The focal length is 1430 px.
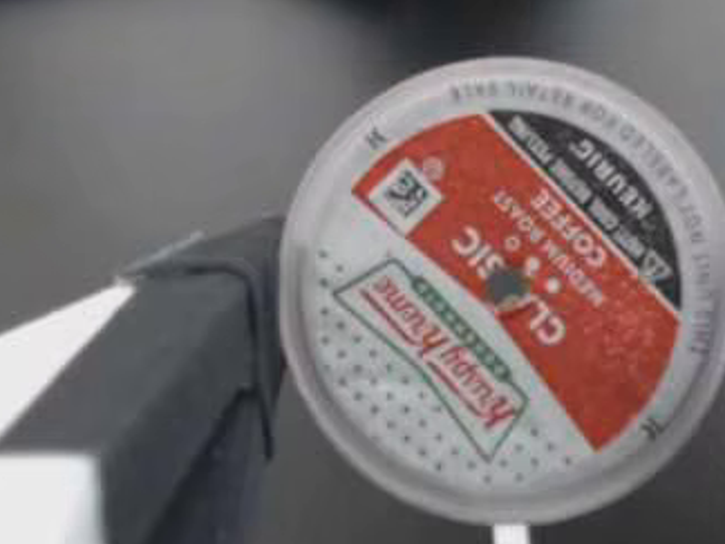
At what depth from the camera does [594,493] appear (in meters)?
0.116

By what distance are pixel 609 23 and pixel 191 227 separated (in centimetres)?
18.9

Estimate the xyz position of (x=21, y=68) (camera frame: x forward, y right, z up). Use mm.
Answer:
(627, -146, 88)

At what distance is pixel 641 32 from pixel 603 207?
46.8cm

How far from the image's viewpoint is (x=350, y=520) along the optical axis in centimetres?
41.5

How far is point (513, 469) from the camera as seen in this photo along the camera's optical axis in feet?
0.385

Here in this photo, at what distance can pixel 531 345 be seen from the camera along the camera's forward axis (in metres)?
0.117

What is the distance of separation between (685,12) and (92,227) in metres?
0.249

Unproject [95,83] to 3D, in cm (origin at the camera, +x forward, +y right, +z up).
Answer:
(60.8, -11.1, 7.9)

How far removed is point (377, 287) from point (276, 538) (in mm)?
307

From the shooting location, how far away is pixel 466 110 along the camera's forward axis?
0.119 metres

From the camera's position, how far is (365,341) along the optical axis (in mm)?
119

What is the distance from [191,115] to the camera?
22.81 inches

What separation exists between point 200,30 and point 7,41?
0.089 metres

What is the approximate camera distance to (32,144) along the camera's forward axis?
584mm

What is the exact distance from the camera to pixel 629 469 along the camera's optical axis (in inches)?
4.56

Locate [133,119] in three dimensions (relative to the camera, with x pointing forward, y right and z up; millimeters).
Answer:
(584, -92, 61)
